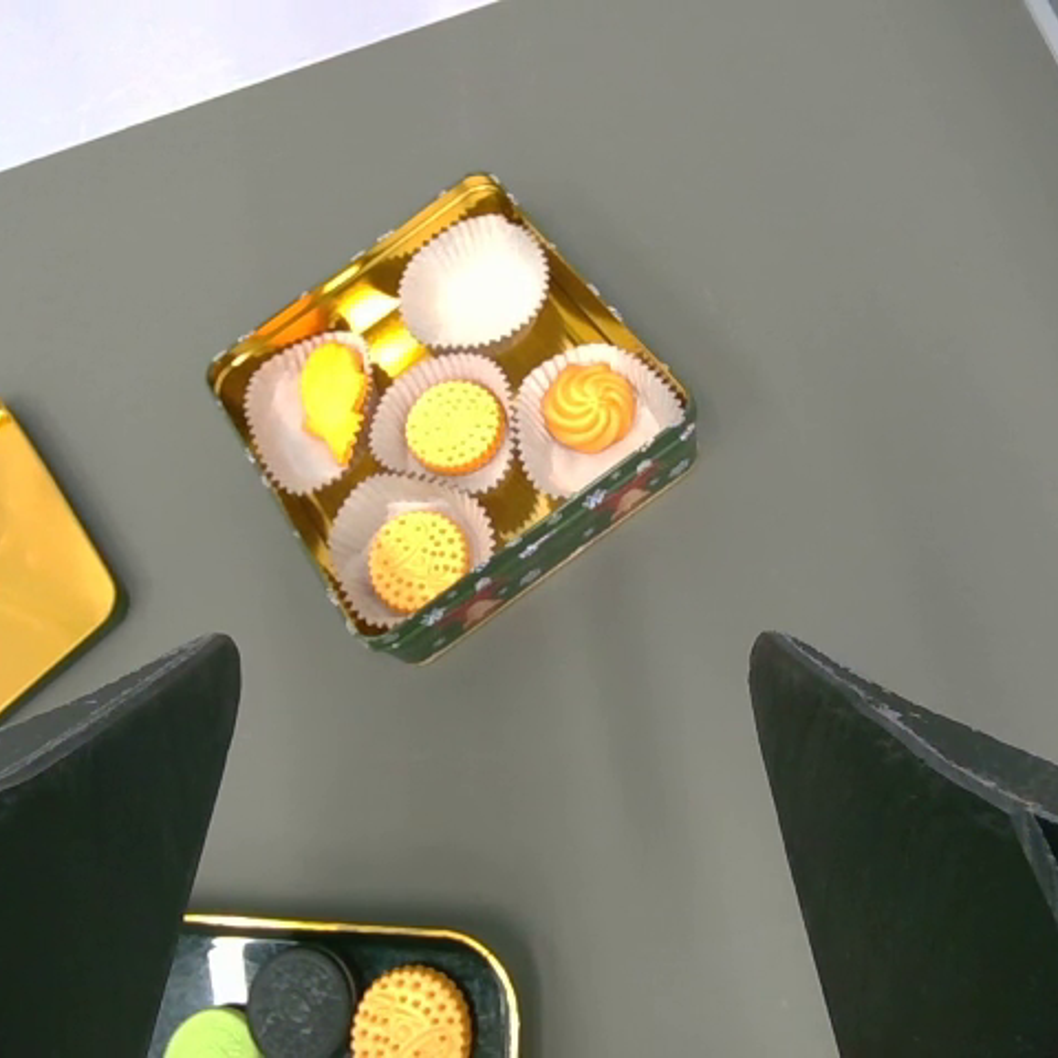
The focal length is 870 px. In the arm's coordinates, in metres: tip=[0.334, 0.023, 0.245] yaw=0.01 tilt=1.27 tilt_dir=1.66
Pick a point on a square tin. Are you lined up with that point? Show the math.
Square tin: pixel (642, 497)
Going straight down, the gripper lands at: (631, 788)
Gap right in the image ≈ 0.012 m
Gap up in the image ≈ 0.123 m
Image right, in the arm's axes = (cos(yaw), sin(yaw)) = (cos(0.01), sin(0.01)) = (1.000, 0.010)
Image up, in the arm's axes = (-sin(yaw), cos(yaw)) = (-0.010, 1.000)
Move = gap right × image right + gap up × image up = 0.012 × (1.000, 0.010) + 0.123 × (-0.010, 1.000) = (0.011, 0.123) m
Goal = tip + move = (0.334, 0.023) + (0.011, 0.123) = (0.345, 0.146) m
Length of the move = √(0.011² + 0.123²) = 0.123 m
Lined up (within 0.02 m)? 0.123 ≥ 0.02, so no
